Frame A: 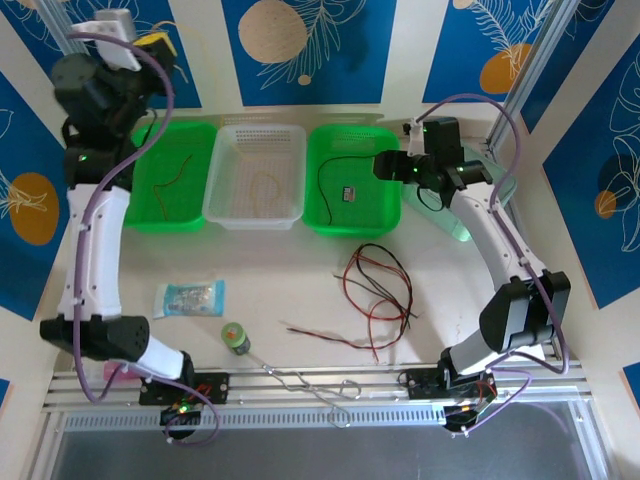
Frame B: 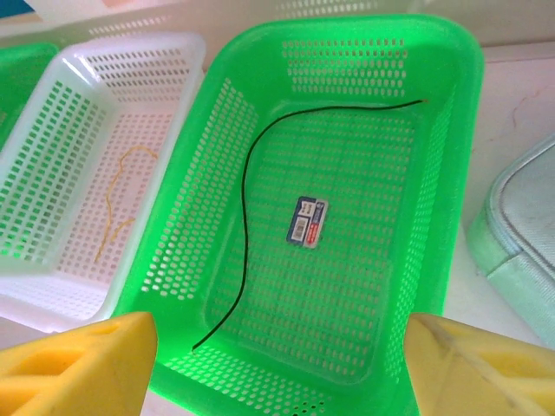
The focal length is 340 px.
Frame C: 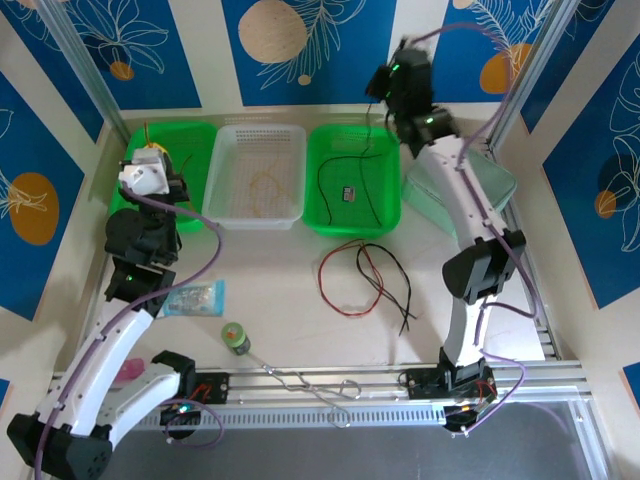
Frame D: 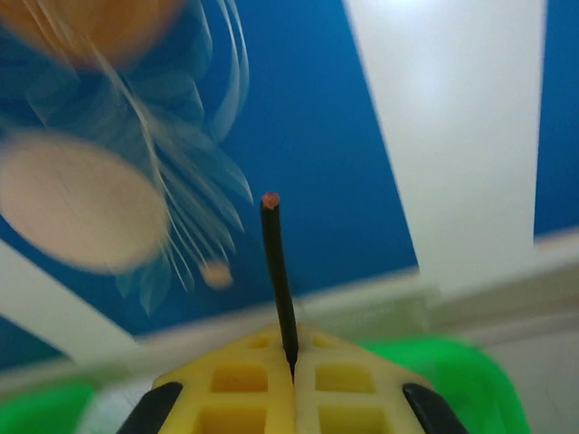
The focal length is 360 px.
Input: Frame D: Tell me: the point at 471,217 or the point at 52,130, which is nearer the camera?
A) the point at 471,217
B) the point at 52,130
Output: B) the point at 52,130
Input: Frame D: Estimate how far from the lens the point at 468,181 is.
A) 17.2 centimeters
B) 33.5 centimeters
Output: B) 33.5 centimeters
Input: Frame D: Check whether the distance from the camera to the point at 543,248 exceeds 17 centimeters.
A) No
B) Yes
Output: B) Yes
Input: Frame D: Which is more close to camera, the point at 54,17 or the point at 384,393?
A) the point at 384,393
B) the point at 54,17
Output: A) the point at 384,393
